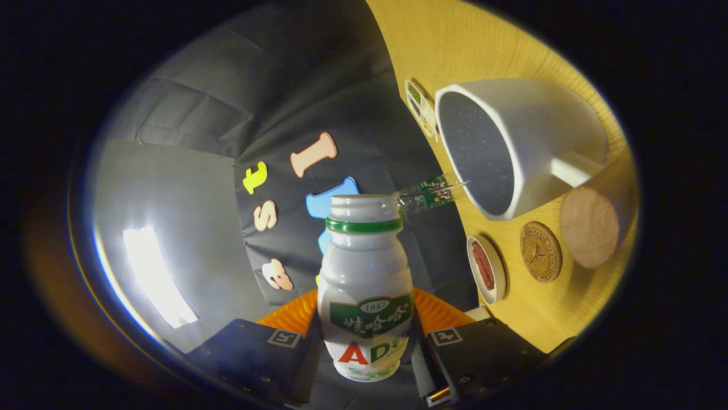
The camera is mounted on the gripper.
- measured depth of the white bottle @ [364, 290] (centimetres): 8.3
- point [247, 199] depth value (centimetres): 108.8
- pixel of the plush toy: No plush toy visible
